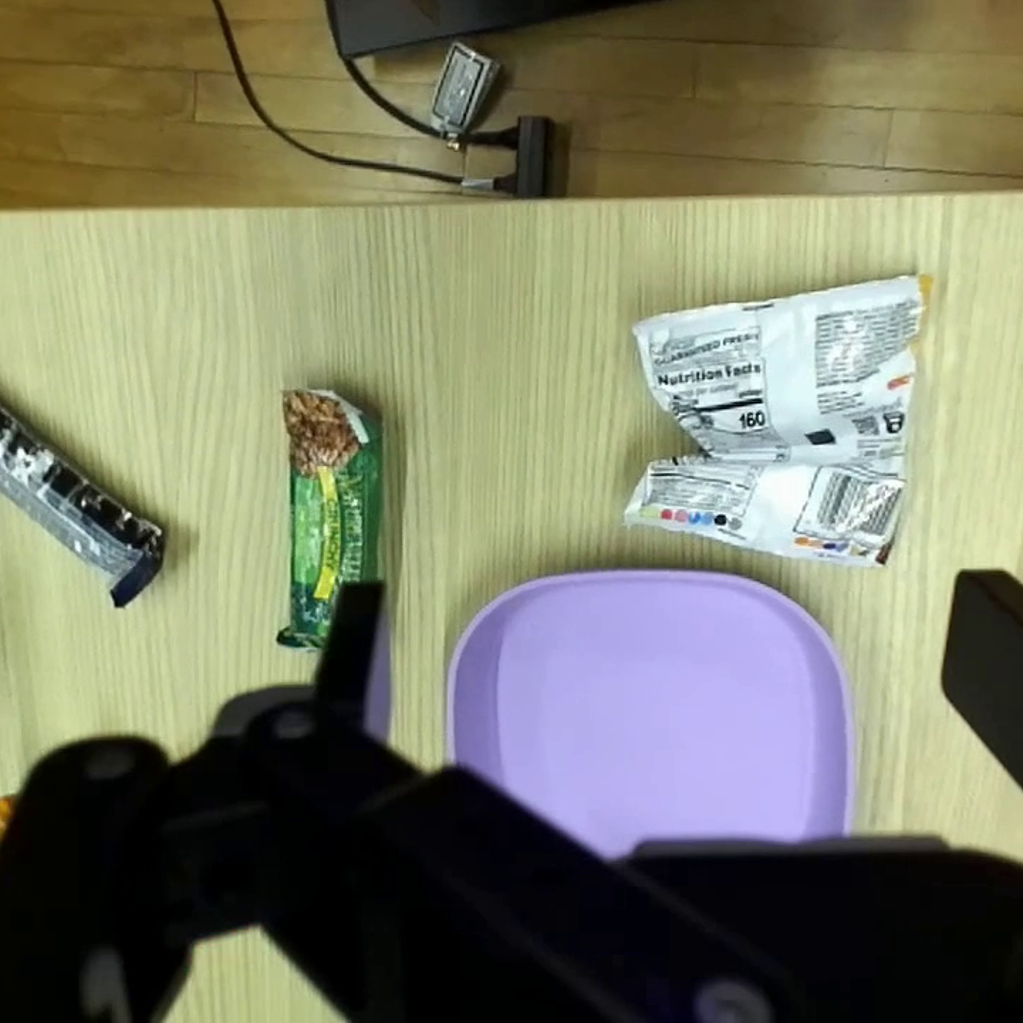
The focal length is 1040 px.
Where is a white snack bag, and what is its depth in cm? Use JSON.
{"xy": [790, 426], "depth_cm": 43.3}
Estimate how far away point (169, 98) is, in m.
1.228
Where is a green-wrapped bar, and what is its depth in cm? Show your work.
Location: (336, 517)
Opposite edges: (290, 518), (379, 520)
Span in the image = √((379 - 290)² + (520 - 518)²) = 89 px
Physical span ≈ 4.3 cm
Distance from the camera = focal length · physical span / span in the image = 1040 · 4.3 / 89 = 50.2 cm
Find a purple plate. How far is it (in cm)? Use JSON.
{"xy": [651, 712], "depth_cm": 50.3}
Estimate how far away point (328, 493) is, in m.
0.488
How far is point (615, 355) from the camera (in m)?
0.470
